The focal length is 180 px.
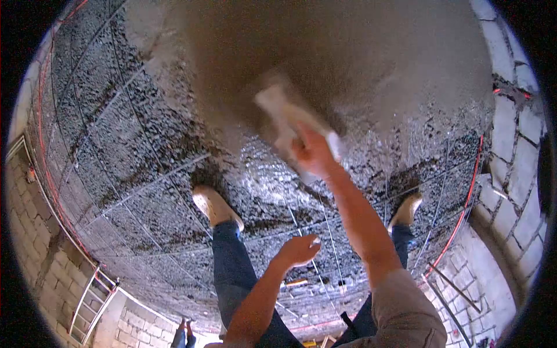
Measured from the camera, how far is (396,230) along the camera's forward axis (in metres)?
0.731

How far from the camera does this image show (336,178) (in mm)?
367

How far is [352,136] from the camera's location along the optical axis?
1.536 feet

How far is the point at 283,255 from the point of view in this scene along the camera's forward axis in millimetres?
398

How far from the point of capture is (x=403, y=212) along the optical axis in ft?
2.256

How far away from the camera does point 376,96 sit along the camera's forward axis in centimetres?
41.0

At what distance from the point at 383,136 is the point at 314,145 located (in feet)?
0.926

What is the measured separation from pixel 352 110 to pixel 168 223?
937mm

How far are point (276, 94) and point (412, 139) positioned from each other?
520 millimetres

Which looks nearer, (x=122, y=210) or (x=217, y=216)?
(x=217, y=216)

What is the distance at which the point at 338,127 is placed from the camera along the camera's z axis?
44.9cm

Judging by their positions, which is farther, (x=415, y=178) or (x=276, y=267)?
(x=415, y=178)

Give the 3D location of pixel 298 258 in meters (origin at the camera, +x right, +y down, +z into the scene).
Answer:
(0.045, 0.193, 0.396)

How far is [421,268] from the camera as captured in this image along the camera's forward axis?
1215 mm

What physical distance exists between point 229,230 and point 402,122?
0.729m

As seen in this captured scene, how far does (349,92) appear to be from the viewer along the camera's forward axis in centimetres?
40.6

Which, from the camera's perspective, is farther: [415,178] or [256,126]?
[415,178]

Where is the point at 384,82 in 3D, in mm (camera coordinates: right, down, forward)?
(297, -272, 388)

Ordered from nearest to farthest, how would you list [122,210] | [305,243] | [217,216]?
[305,243] → [217,216] → [122,210]

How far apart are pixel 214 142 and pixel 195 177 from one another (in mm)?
215

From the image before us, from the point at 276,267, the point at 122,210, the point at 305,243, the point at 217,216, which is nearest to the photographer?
the point at 276,267

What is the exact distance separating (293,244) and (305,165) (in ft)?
0.648

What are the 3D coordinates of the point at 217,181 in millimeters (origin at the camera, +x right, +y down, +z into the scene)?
(-233, 13, 648)
